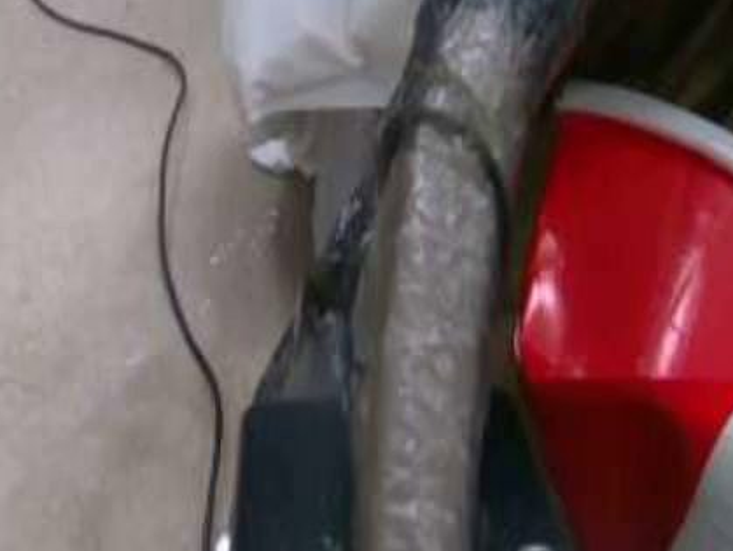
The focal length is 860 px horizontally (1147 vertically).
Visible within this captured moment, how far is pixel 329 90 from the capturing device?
2.006 ft

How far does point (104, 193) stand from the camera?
0.89m

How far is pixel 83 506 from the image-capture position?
0.61 meters

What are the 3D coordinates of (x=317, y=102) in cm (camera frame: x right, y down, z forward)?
(-3.6, -9.2, 61.7)

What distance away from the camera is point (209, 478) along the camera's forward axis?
0.65 meters

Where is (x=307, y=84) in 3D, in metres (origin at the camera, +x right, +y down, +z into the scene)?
(-0.043, -0.100, 0.611)

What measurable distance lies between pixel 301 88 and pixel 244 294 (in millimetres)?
227

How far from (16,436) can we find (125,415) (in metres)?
0.09

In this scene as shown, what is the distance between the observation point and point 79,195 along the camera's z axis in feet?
2.90

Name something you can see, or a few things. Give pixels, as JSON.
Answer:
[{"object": "red-and-white wrapper", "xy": [714, 308]}]

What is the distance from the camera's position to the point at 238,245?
0.85 metres

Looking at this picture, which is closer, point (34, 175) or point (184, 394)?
point (184, 394)

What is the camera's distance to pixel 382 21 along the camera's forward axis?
0.57 m

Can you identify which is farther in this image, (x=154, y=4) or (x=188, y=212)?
(x=154, y=4)

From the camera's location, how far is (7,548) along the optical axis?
0.58 metres

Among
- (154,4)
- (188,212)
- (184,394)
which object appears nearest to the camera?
(184,394)

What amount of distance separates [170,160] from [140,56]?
0.679ft

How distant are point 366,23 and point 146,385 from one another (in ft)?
0.98
